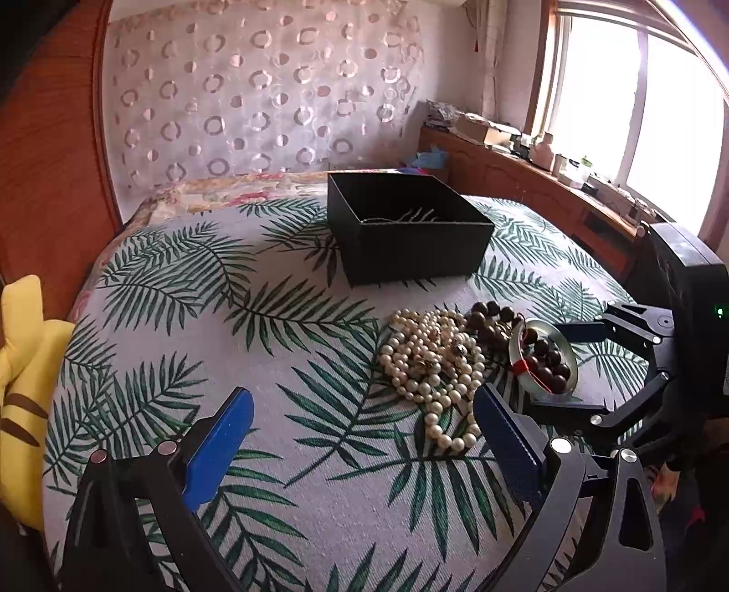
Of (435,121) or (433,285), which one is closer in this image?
(433,285)

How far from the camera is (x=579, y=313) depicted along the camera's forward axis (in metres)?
0.237

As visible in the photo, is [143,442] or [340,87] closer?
[143,442]

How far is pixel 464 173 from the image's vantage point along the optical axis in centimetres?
165.5

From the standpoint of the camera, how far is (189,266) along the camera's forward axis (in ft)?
0.755

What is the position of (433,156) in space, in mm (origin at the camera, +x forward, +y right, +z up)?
(1700, 482, 1065)

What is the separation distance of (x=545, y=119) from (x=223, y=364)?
7.514ft

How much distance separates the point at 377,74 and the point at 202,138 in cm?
132.3

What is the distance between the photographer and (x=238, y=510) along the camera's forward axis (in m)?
0.100

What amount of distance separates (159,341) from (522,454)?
22.2 cm

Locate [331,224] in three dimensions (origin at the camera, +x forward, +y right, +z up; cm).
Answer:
(28.5, -3.4, 9.0)

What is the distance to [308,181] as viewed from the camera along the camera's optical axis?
47.49 inches

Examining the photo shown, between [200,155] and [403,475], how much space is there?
215.2cm

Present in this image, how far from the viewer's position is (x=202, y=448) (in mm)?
66

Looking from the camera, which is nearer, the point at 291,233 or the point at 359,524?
the point at 359,524

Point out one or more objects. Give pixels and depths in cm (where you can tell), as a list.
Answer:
- brown wooden bead bracelet (492, 326)
- bed (237, 191): 108.1 cm
- pearl necklace (433, 359)
- yellow plush toy (23, 364)
- round table (191, 318): 18.5 cm
- cluttered window ledge (523, 150)

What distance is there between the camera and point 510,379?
173 mm

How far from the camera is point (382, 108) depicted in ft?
5.608
